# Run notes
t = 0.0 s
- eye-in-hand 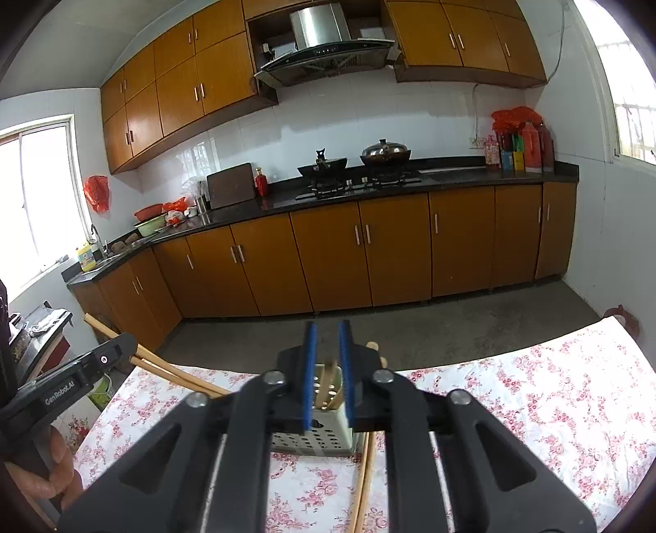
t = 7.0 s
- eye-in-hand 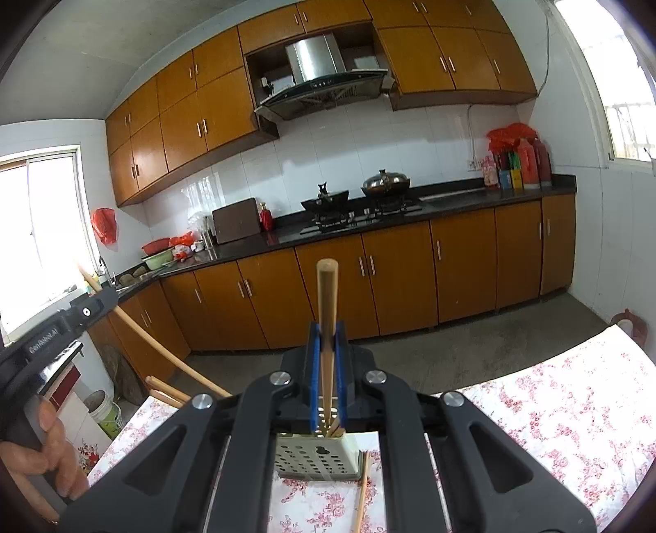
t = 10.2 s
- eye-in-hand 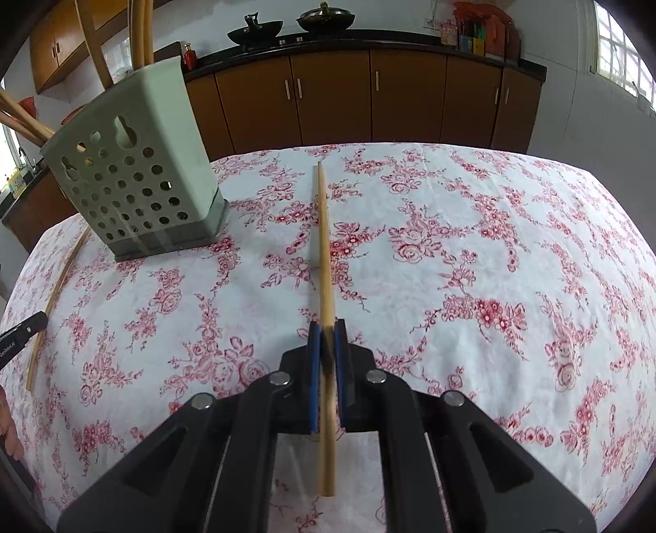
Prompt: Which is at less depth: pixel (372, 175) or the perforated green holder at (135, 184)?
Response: The perforated green holder at (135, 184) is nearer the lens.

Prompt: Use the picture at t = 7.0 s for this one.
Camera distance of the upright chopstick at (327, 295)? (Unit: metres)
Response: That's 0.10 m.

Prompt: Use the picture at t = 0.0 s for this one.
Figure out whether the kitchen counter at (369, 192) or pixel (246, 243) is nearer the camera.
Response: Looks like the kitchen counter at (369, 192).

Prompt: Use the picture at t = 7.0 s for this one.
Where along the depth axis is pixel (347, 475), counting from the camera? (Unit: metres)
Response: 0.26 m or so.

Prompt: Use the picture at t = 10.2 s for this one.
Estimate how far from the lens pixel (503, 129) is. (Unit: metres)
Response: Roughly 1.10 m.

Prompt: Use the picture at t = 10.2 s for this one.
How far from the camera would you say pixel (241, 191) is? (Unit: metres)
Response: Maybe 0.23 m.

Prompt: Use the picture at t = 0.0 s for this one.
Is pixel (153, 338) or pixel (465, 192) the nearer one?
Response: I'd say pixel (465, 192).

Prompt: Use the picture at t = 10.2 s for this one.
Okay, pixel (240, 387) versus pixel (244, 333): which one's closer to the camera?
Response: Pixel (240, 387) is closer.

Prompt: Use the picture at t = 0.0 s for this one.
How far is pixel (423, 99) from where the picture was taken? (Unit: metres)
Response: Roughly 1.41 m.

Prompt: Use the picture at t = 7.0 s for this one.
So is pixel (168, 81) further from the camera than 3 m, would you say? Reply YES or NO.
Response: NO.

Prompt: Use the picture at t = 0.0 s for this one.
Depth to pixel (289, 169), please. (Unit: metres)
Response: That's 1.76 m.

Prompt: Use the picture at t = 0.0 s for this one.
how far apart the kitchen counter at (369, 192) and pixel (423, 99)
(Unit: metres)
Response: About 0.96 m apart.

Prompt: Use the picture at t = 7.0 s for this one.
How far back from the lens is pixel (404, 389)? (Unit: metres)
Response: It's 0.07 m away.

